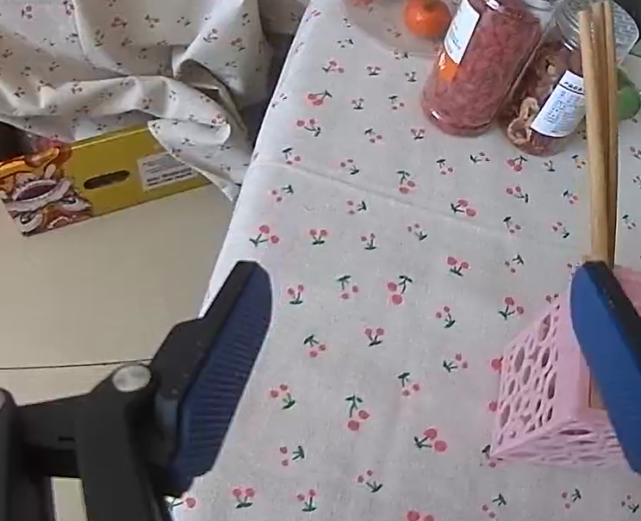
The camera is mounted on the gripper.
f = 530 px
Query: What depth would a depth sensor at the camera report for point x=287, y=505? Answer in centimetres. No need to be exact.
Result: ~24 cm
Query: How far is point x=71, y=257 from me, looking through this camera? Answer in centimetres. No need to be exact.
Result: ~61 cm
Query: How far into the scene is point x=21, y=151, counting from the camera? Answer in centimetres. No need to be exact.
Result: ~52 cm
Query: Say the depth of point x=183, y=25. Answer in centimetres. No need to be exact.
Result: ~48 cm
